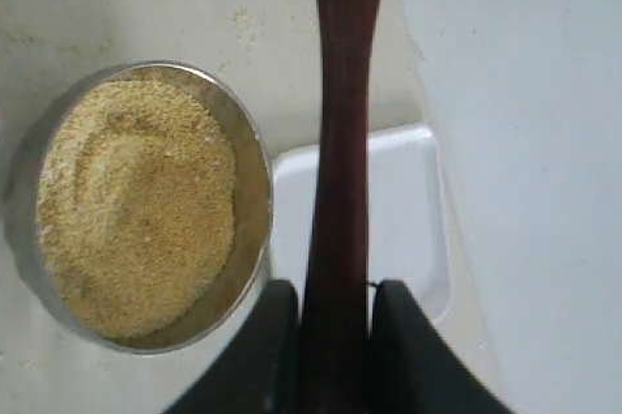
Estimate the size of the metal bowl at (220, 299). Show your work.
Actual size ≈ 13.7 cm
Edge pixels: (49, 312), (237, 100)
Size in pixels = √((237 - 49)² + (312 - 100)²) = 283 px
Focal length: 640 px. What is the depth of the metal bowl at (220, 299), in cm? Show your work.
Depth = focal length · actual size / size in pixels = 640 · 13.7 / 283 = 31.0 cm
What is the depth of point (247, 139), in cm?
35.3
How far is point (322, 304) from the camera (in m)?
0.103
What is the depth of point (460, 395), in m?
0.080
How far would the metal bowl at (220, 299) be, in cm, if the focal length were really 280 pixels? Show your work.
Depth = focal length · actual size / size in pixels = 280 · 13.7 / 283 = 13.6 cm
